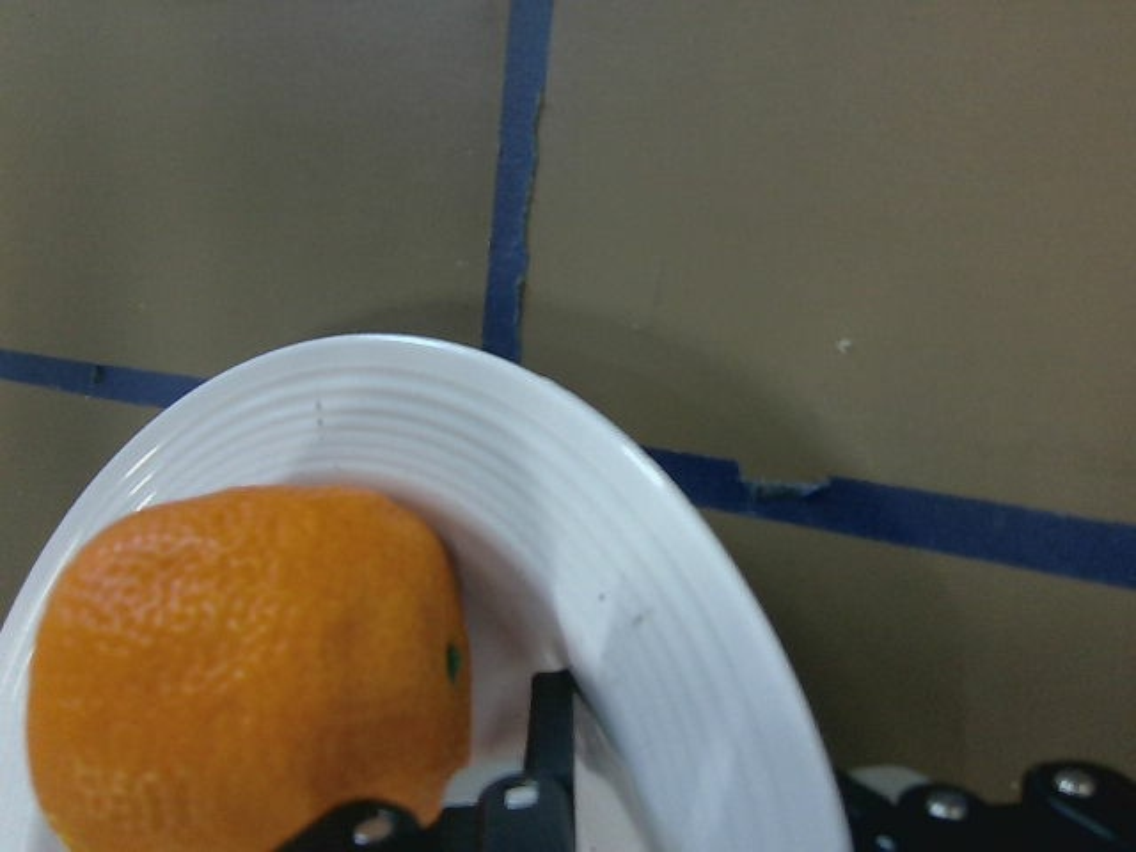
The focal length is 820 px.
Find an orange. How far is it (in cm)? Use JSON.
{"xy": [240, 666], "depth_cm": 13.8}
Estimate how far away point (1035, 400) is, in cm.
12.7
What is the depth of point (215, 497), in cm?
16.1
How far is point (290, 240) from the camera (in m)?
0.200
